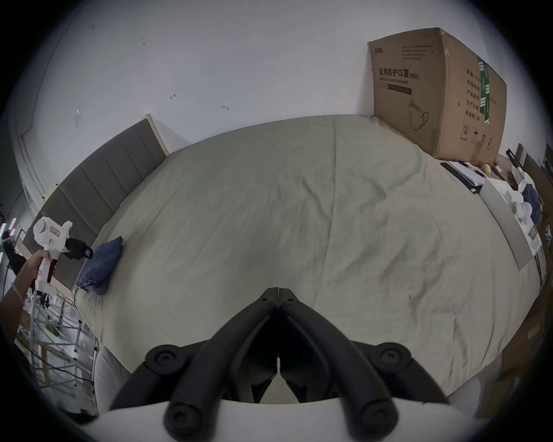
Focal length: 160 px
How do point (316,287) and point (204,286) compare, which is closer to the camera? Should be point (316,287).
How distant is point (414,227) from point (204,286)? The distance is about 14.8 in.
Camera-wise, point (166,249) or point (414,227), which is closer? The closer one is point (414,227).
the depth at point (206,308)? Estimated at 8.3 in.
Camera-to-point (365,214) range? The camera is 10.6 in from point (365,214).
